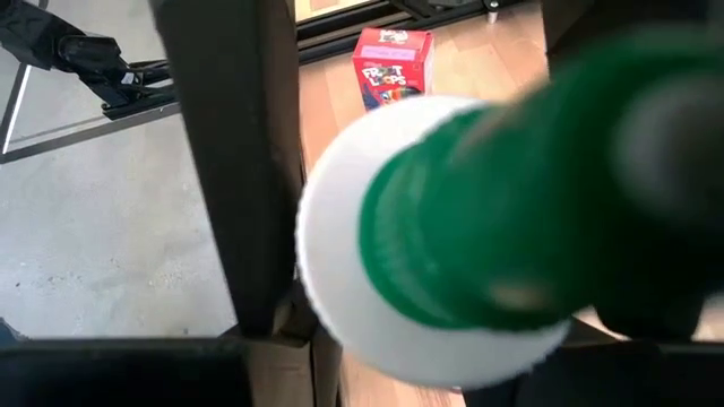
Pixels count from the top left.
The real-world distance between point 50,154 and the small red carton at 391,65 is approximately 2094 millimetres.
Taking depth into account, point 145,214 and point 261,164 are 1723 millimetres apart.
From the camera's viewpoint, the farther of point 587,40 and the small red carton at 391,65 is the small red carton at 391,65.
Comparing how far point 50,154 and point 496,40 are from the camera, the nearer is point 496,40.
